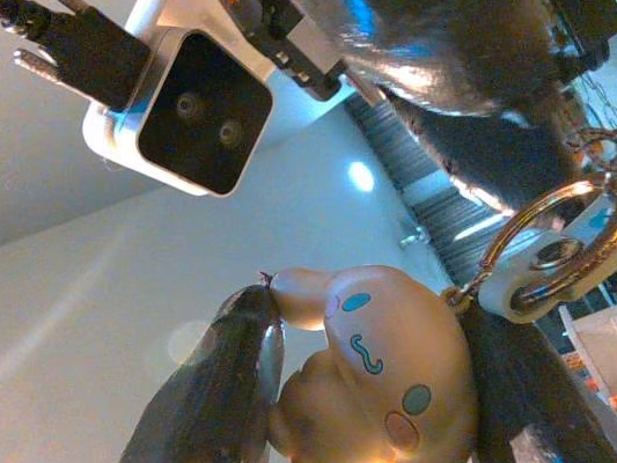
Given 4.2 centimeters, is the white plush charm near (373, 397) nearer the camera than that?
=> no
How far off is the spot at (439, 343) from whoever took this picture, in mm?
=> 67 millimeters
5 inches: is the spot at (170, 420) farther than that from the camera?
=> no
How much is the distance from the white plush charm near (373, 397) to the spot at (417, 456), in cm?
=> 1.3 centimeters
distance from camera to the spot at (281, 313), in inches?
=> 3.4 inches
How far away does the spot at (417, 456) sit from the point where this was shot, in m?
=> 0.071 meters
